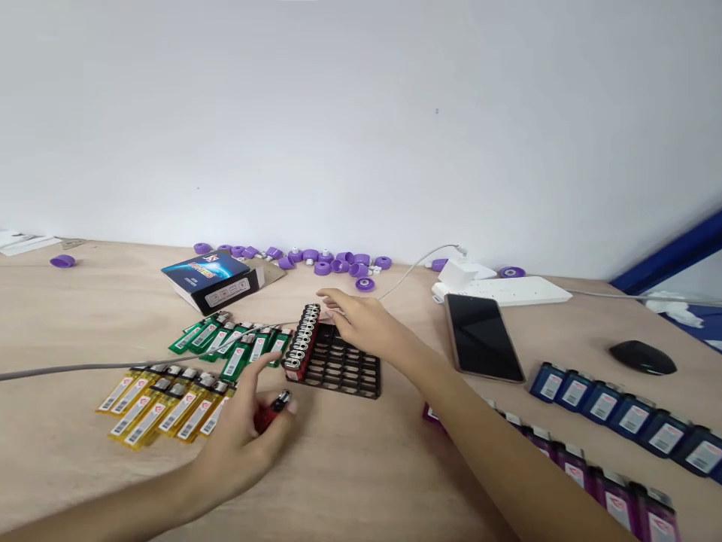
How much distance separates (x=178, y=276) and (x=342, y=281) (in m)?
0.32

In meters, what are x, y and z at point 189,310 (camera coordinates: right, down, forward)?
(-0.324, 0.101, 0.378)

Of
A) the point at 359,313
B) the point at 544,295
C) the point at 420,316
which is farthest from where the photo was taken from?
the point at 544,295

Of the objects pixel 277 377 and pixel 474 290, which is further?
pixel 474 290

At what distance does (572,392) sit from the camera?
378mm

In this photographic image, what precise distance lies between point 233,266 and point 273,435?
319mm

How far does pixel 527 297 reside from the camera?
0.52 metres

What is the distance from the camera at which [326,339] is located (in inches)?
14.50

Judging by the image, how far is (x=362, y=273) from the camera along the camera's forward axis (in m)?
0.52

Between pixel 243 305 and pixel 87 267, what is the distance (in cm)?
46.1

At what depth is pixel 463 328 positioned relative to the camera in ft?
4.07

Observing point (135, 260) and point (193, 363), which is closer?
point (193, 363)

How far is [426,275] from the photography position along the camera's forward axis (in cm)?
57.6

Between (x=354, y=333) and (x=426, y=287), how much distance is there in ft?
0.95

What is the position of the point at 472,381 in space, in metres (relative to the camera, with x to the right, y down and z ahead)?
(0.137, 0.191, 0.357)

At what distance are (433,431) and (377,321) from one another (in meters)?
0.18

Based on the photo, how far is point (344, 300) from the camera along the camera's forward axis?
0.964ft

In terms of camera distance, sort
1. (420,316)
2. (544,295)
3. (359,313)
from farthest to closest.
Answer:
(544,295)
(420,316)
(359,313)

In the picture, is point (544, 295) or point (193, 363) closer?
point (193, 363)

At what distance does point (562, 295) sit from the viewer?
0.55 m

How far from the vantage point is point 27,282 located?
0.35 metres

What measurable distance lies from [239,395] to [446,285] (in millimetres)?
429

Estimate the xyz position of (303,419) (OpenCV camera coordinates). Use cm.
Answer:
(-6.9, 23.3, 27.0)
